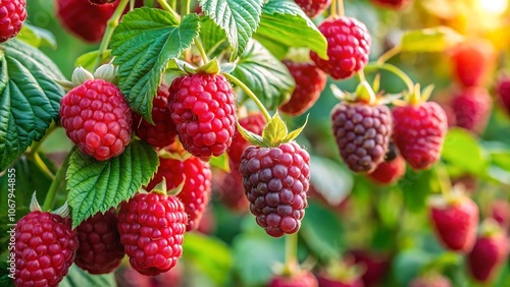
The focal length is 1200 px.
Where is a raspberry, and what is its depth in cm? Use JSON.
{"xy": [276, 185], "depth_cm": 34.8}
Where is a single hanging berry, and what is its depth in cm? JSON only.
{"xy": [96, 115], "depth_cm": 34.2}
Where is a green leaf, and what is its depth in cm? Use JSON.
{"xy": [148, 52], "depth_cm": 35.3}
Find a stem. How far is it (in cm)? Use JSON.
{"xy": [56, 184], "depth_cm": 37.1}
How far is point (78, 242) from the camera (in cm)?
36.2
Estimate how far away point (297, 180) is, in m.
0.352
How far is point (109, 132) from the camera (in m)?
0.343
